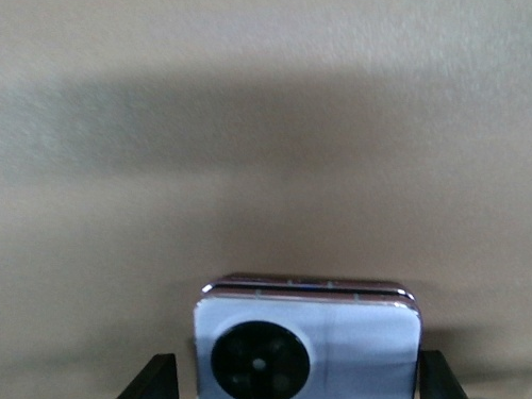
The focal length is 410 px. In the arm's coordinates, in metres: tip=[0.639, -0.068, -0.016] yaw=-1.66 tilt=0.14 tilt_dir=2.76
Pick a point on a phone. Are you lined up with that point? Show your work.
Phone: pixel (308, 361)
Spot straight below the gripper: (298, 359)
Error right in the image ≈ 0.006 m
Error up in the image ≈ 0.015 m
Image right, in the arm's axes = (cos(yaw), sin(yaw)) = (cos(-1.66), sin(-1.66)) = (-0.089, -0.996)
Image up, in the arm's axes = (-sin(yaw), cos(yaw)) = (0.996, -0.089)
Move = error right × image right + error up × image up = 0.006 × (-0.089, -0.996) + 0.015 × (0.996, -0.089) = (0.014, -0.007) m
Goal = tip + move = (0.639, -0.068) + (0.014, -0.007) = (0.653, -0.075) m
Distance to move = √(0.014² + (-0.007)²) = 0.016 m
Lined up (within 0.02 m)? 0.016 < 0.02, so yes
